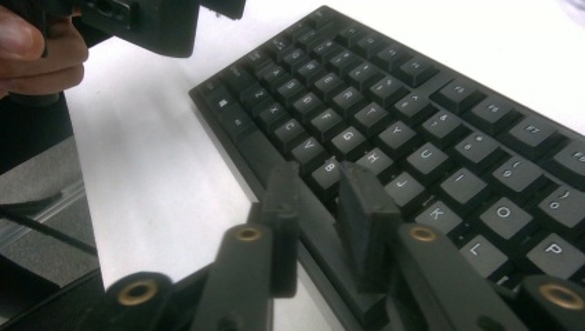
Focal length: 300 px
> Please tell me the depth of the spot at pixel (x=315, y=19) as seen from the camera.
~22.3 centimetres
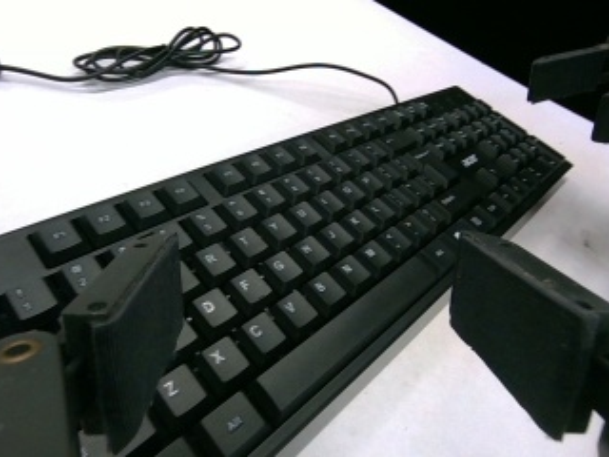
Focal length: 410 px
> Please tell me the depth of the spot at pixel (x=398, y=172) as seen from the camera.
~26.7 centimetres
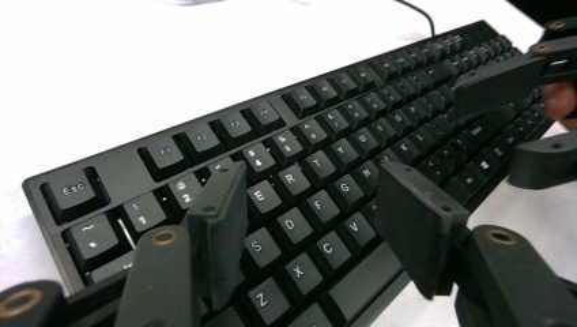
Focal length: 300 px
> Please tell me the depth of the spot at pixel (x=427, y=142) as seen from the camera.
~19.4 centimetres
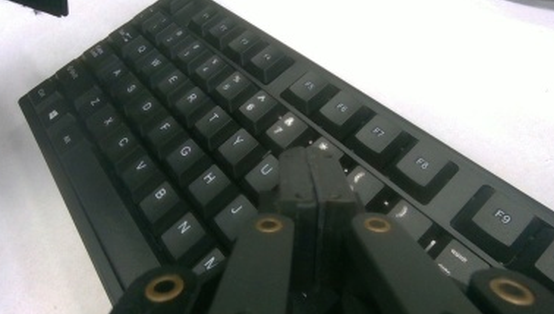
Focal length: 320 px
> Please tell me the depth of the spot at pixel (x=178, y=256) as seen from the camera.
~11.5 centimetres
